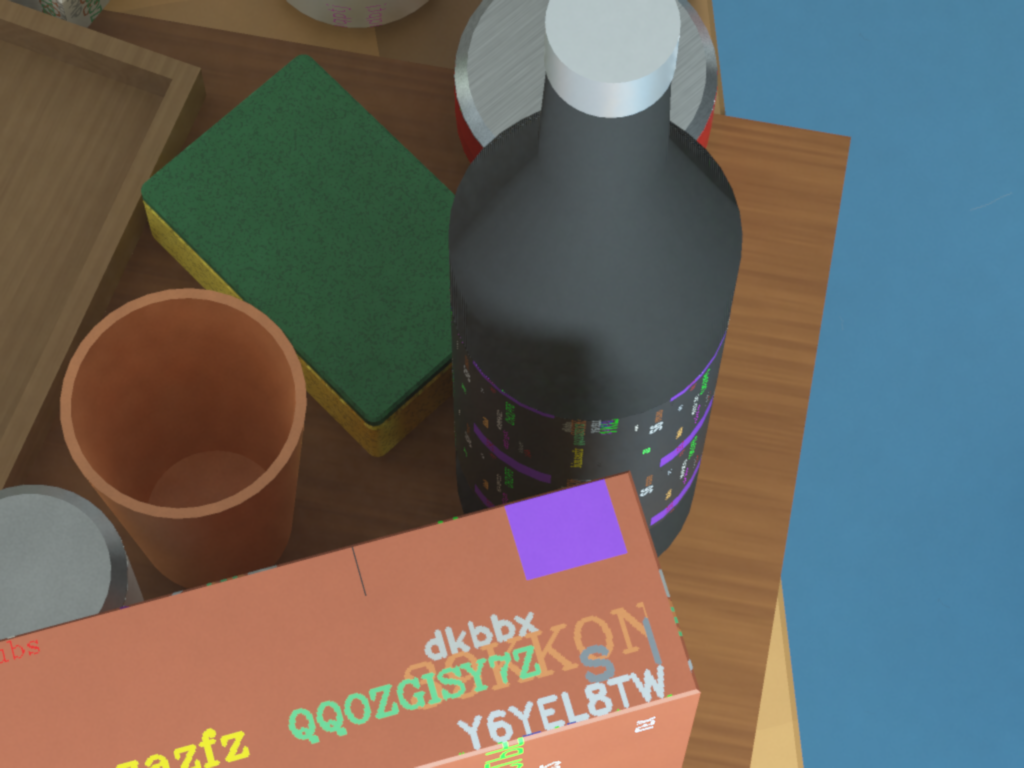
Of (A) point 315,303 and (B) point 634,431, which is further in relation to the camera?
(A) point 315,303

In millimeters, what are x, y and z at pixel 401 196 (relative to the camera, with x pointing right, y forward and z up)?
(-35, 928, 59)

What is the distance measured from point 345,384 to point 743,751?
6.54 inches

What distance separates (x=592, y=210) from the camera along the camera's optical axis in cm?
70.6

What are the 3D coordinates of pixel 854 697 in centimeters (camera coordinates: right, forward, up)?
(20.0, 171.4, -18.3)

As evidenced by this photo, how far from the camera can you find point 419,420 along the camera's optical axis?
3.060 ft

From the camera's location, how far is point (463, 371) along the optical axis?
0.805 meters

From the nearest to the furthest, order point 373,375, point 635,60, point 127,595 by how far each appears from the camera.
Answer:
point 635,60, point 127,595, point 373,375

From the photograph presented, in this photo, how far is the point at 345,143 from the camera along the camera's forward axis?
3.066 ft

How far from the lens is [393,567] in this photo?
687 millimetres

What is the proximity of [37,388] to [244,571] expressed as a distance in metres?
0.089

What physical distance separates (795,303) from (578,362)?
0.737ft

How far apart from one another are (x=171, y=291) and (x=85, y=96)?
0.516 ft

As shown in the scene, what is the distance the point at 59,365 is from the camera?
922mm

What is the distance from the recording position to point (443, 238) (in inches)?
36.33

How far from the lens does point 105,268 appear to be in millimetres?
934

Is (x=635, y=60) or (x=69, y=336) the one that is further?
(x=69, y=336)
